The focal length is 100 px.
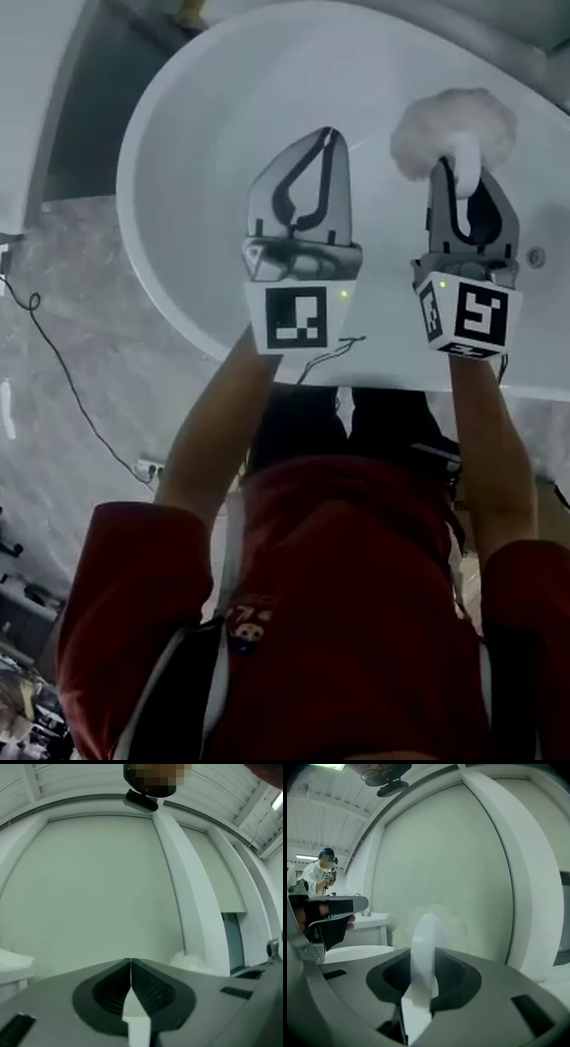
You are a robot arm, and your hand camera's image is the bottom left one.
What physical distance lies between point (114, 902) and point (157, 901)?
32.8cm

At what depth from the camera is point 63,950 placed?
1.653 feet

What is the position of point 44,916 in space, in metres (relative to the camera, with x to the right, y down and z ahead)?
(-0.673, 0.075, 0.528)

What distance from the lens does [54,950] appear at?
0.48 m

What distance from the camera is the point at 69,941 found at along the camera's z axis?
1.748 feet

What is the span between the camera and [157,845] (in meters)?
1.00

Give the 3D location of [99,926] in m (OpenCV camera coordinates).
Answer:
(-0.277, 0.137, 0.621)

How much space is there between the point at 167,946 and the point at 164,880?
53.8 cm

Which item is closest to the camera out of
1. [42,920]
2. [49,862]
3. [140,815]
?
[42,920]

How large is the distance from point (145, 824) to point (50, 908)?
1.37 meters

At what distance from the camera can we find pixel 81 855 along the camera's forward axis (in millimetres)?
759

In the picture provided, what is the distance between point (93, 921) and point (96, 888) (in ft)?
0.82

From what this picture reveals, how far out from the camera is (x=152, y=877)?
33.48 inches

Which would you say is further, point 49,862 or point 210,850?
point 210,850

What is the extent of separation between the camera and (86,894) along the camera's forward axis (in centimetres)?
66.6

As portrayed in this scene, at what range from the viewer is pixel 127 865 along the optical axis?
831 millimetres

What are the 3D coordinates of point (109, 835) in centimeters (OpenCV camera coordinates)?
(-31.5, -73.5, 91.2)

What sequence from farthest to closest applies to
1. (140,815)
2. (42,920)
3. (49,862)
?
(140,815) → (49,862) → (42,920)

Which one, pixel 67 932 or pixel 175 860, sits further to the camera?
pixel 175 860

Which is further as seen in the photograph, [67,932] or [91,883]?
[91,883]

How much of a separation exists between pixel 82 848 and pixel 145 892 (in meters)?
0.70

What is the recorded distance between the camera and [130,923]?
684 millimetres

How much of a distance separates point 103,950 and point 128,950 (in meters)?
0.17
